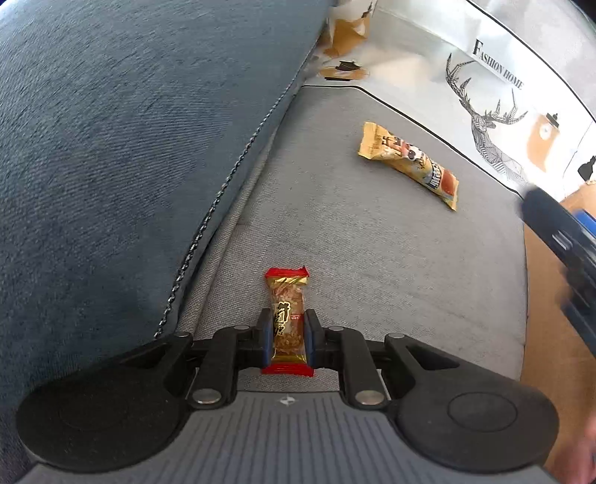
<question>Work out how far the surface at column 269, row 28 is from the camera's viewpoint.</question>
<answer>116 mm</answer>
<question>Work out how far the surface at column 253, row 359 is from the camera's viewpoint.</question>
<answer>92 mm</answer>
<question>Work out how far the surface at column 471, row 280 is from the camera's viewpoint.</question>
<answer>217 mm</answer>
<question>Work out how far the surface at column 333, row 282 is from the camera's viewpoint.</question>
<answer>191 mm</answer>
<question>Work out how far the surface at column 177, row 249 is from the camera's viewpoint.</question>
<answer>115 mm</answer>
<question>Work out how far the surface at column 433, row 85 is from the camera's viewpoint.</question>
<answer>323 mm</answer>
